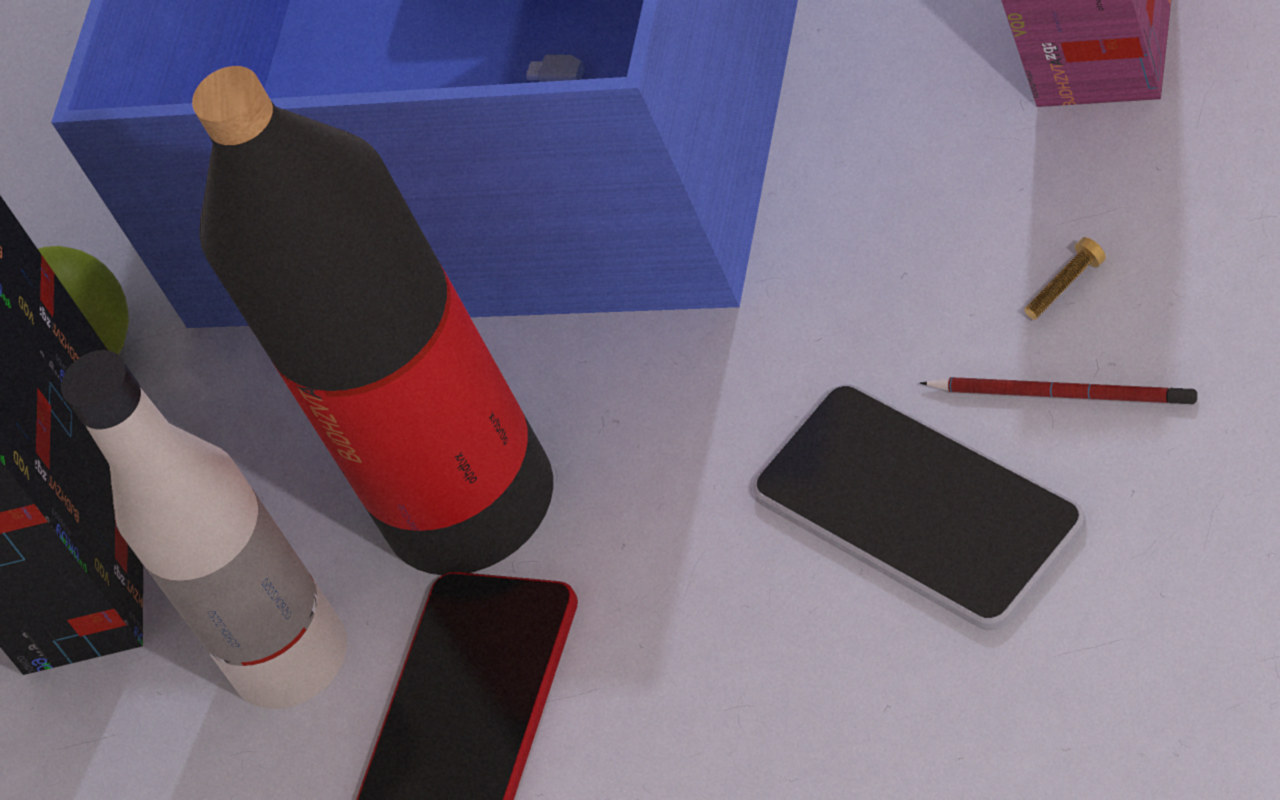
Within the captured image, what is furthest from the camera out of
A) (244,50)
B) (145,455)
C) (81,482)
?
(244,50)

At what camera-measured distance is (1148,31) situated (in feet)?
5.897

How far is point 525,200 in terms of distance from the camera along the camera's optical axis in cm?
178.1

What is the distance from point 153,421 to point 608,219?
10.61 inches

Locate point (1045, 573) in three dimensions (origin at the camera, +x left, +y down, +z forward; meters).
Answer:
(-0.182, 0.078, 1.678)

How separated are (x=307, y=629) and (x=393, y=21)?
411 millimetres

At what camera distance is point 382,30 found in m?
2.004

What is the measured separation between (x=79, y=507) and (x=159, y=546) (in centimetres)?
12.5

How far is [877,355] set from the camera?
178.2 cm

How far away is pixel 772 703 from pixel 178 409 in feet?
1.260

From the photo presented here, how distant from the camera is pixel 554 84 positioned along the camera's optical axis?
171.0 cm

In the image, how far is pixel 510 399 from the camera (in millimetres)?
1748

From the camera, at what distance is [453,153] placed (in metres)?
1.759

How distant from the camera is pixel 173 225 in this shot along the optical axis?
1849 millimetres

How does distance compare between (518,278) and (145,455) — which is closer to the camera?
(145,455)

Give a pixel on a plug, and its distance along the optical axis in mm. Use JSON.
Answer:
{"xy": [556, 69], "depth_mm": 1934}

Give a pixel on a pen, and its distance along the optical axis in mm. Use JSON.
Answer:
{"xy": [1066, 390], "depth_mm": 1730}

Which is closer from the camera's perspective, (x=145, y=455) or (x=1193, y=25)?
(x=145, y=455)

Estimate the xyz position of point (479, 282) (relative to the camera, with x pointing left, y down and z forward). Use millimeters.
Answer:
(79, -58, 1845)
